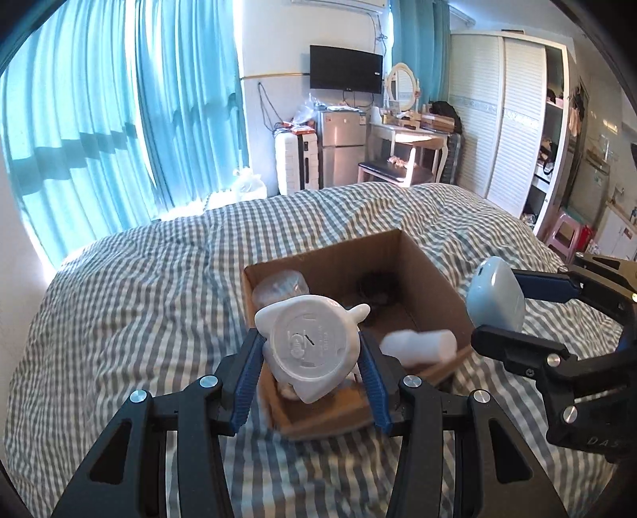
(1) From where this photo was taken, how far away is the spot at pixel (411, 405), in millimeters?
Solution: Approx. 69 millimeters.
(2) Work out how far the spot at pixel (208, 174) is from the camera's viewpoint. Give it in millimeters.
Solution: Approx. 2026 millimeters.
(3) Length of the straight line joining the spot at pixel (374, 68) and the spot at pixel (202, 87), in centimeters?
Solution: Approx. 156.8 centimeters.
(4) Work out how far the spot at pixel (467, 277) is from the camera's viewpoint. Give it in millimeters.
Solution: Approx. 360 millimeters.
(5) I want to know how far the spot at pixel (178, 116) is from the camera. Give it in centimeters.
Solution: Approx. 156.9 centimeters.
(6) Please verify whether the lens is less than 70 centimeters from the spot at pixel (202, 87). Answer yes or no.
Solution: No.
